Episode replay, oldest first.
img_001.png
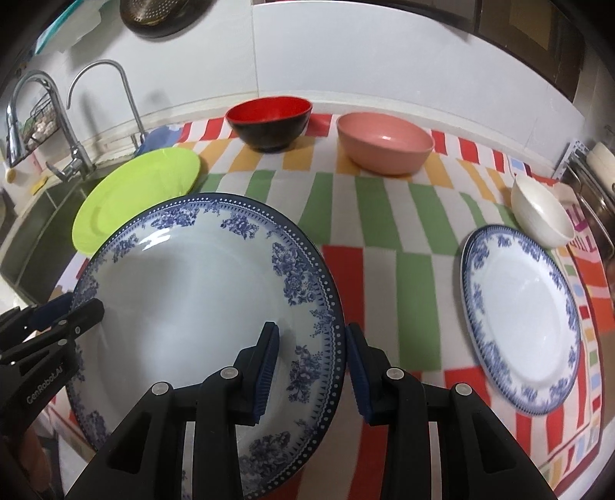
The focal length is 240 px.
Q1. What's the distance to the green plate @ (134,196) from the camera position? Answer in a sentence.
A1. In this image, the depth of the green plate @ (134,196) is roughly 24.1 cm.

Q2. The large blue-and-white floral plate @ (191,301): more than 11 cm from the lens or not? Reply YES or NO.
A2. YES

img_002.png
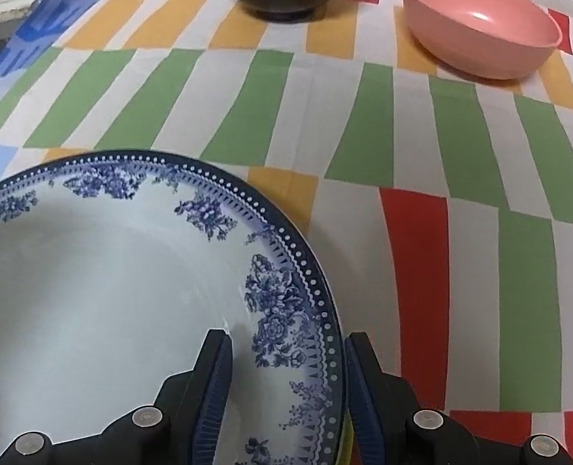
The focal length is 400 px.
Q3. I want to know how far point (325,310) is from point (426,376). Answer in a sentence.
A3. Measured point to point, point (325,310) and point (426,376) are 6.1 cm apart.

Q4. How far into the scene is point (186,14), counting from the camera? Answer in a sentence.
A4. The distance between the camera and point (186,14) comes out to 29.3 cm.

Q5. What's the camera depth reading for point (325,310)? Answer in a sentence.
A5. The distance between the camera and point (325,310) comes out to 11.7 cm.

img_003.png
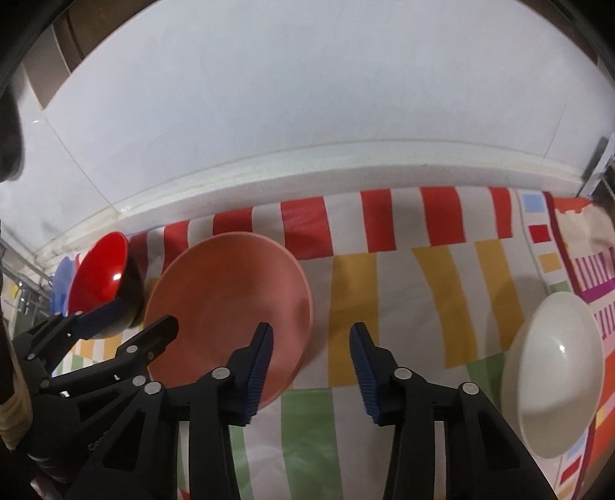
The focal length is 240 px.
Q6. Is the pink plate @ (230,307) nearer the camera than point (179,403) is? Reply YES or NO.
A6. NO

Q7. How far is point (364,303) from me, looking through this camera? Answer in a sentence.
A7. The picture puts point (364,303) at a depth of 17.0 cm.

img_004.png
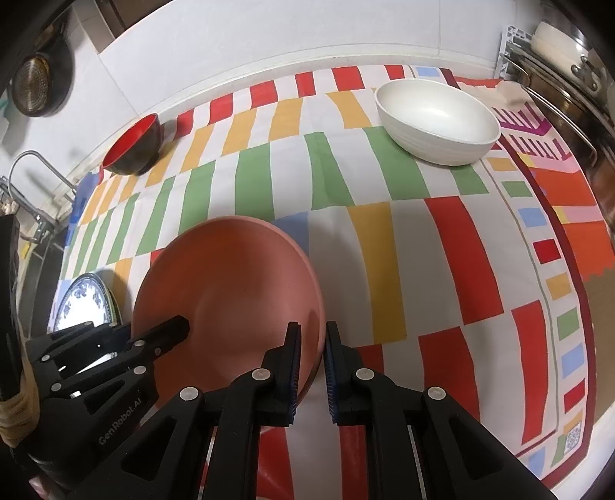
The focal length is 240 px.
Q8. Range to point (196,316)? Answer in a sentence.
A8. From the viewpoint of this photo, point (196,316) is 14.1 cm away.

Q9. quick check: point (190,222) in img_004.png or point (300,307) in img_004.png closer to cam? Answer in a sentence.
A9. Out of point (190,222) in img_004.png and point (300,307) in img_004.png, closest to the camera is point (300,307) in img_004.png.

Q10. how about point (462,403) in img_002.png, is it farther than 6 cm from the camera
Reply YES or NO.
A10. YES

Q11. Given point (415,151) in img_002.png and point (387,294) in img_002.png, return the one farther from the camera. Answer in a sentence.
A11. Out of point (415,151) in img_002.png and point (387,294) in img_002.png, the one further from the camera is point (415,151) in img_002.png.

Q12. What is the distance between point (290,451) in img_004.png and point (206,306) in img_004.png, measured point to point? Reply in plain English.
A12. Straight-line distance, point (290,451) in img_004.png to point (206,306) in img_004.png: 10.9 cm.

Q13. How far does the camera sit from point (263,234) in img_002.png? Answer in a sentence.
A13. Looking through the camera, point (263,234) in img_002.png is about 13.9 cm away.

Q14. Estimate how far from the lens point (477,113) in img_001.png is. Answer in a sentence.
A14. From where the picture was taken, point (477,113) in img_001.png is about 28.5 cm away.

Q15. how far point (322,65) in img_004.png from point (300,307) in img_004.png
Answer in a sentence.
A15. Point (300,307) in img_004.png lies at a distance from point (322,65) in img_004.png of about 34.9 cm.

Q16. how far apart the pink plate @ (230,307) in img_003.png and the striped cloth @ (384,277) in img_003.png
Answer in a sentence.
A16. Measured in 3D, the distance from the pink plate @ (230,307) in img_003.png to the striped cloth @ (384,277) in img_003.png is 12.0 cm.

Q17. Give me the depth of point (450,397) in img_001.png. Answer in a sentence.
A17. The camera sees point (450,397) in img_001.png at a depth of 6.3 cm.

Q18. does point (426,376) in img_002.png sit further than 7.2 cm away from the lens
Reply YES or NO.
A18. YES

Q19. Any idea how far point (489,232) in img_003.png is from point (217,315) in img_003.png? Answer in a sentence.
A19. In the real scene, point (489,232) in img_003.png and point (217,315) in img_003.png are separated by 25.1 cm, point to point.

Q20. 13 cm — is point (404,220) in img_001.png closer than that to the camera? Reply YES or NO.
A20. NO

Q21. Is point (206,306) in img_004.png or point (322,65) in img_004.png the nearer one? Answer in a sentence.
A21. Depth-wise, of point (206,306) in img_004.png and point (322,65) in img_004.png, the nearer is point (206,306) in img_004.png.

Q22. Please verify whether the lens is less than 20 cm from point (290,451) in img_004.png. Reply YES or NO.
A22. YES

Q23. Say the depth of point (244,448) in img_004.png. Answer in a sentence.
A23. In camera coordinates, point (244,448) in img_004.png has a depth of 4.4 cm.

